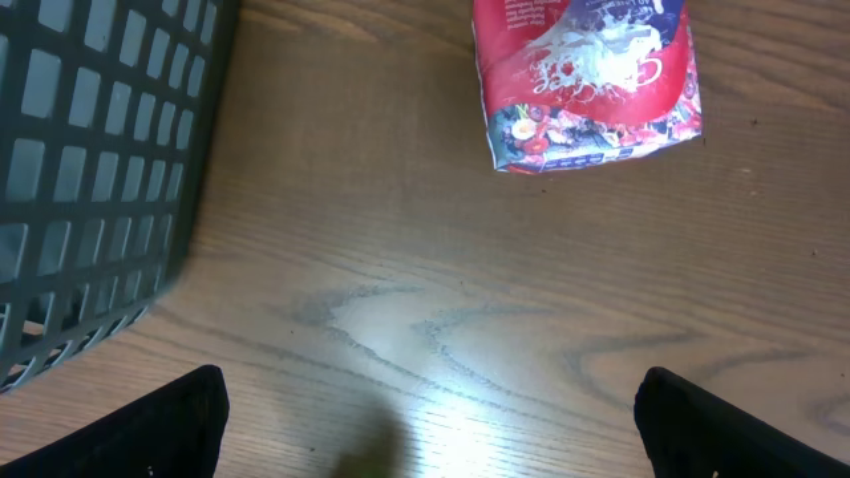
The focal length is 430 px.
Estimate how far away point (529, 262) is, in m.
0.334
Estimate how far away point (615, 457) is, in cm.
33.9
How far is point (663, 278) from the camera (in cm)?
32.8
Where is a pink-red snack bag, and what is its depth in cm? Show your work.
Pixel: (589, 65)
Opposite edges: (483, 89), (695, 65)
Apparent size = sqrt((695 - 483)^2 + (89 - 65)^2) = 213 px
Actual size: about 13.4 cm
Depth = focal length * actual size / apparent size = 430 * 13.4 / 213 = 27.1 cm
